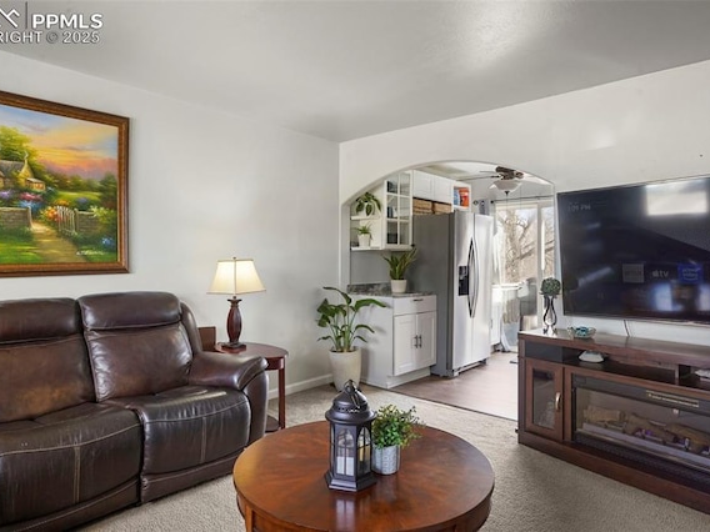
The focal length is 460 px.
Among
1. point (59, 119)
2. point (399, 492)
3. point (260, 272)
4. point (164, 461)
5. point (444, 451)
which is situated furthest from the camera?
point (260, 272)

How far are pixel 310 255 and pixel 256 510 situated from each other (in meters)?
3.21

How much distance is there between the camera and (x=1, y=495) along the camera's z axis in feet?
5.87

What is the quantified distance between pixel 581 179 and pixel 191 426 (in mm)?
2965

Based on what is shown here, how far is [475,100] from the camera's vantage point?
3460 millimetres

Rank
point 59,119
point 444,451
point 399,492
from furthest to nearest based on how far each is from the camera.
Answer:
point 59,119 > point 444,451 > point 399,492

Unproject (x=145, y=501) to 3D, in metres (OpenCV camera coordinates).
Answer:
(-1.06, 1.19, 2.30)

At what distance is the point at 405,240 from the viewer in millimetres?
5301

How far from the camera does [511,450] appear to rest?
10.1 feet

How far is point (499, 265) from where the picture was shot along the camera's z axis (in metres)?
6.56

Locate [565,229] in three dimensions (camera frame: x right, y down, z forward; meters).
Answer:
(1.43, -0.25, 3.16)

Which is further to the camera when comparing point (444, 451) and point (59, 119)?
point (59, 119)

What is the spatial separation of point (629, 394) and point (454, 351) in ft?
7.67

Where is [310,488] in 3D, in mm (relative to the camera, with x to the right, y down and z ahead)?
(-151, 756, 1559)

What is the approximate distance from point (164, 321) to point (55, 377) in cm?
71

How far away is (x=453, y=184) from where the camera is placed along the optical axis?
6.07 m

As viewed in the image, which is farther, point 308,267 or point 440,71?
point 308,267

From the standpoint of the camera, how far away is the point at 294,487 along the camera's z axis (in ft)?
5.12

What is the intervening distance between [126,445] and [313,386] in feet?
8.01

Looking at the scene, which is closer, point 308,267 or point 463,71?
point 463,71

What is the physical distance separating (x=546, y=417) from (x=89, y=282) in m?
3.18

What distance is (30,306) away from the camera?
2512 millimetres

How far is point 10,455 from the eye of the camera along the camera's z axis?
6.02 feet
